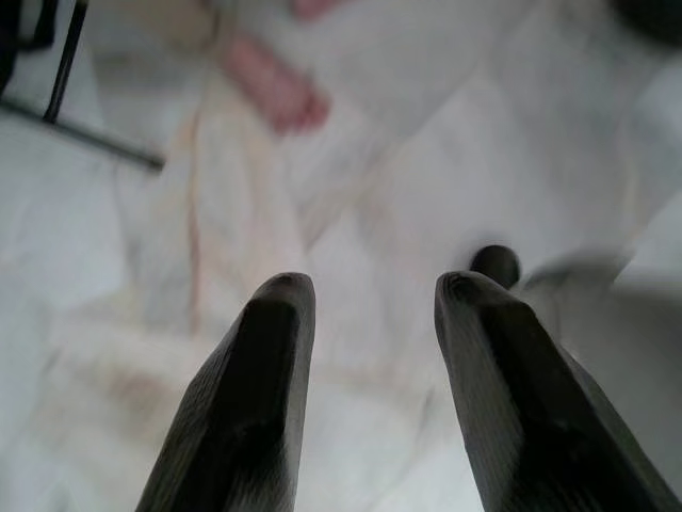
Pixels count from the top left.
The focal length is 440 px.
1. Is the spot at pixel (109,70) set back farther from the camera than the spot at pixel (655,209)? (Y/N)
Y.
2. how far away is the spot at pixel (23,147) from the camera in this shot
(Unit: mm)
874 mm.
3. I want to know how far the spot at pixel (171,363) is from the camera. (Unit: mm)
714 mm.
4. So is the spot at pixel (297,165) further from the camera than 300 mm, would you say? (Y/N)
Y.
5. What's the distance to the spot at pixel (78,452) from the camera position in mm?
785 mm.
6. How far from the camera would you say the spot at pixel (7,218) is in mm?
868 mm.
